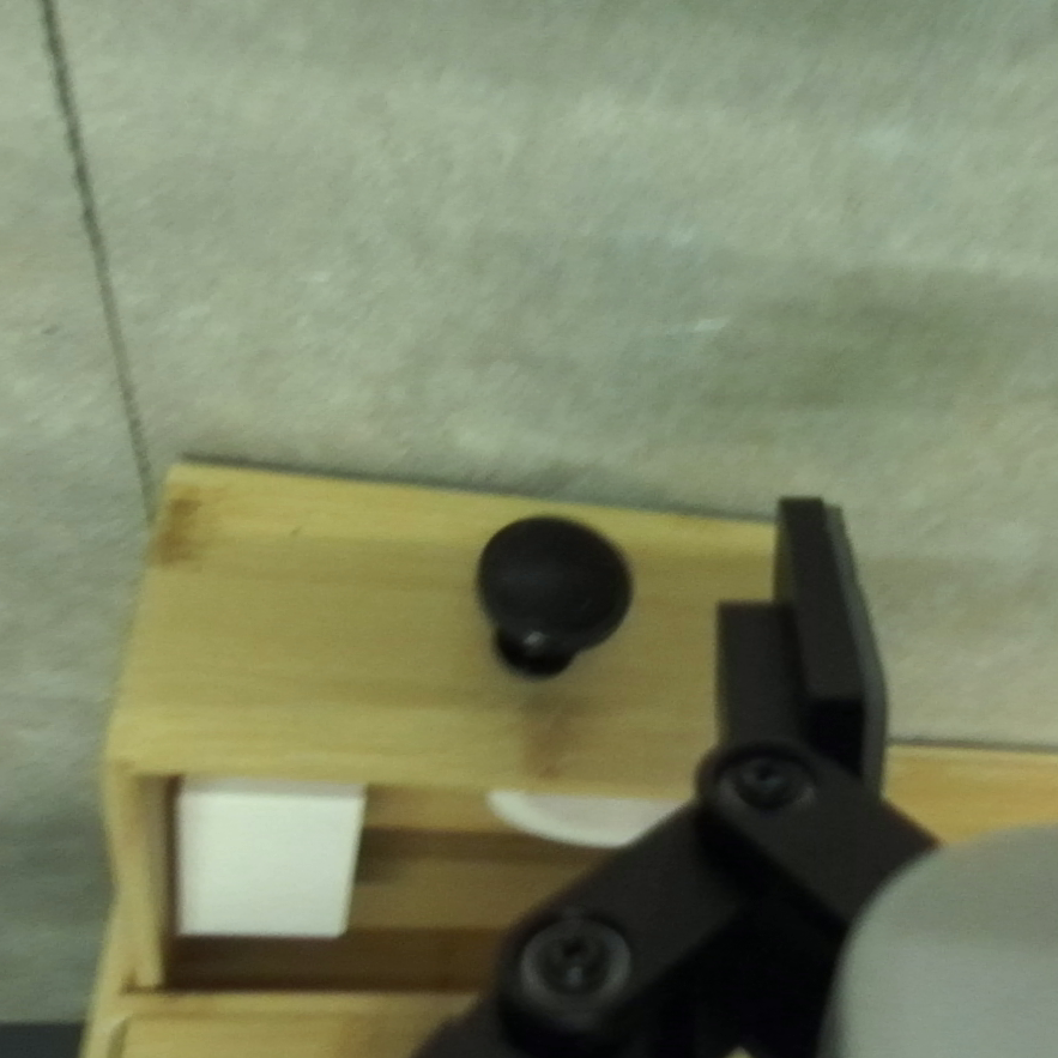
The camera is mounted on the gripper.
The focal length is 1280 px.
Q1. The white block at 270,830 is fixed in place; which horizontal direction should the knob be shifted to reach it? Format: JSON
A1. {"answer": "left"}

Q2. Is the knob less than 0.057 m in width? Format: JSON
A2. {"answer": true}

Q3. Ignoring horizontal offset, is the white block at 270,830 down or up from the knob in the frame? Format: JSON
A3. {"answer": "down"}

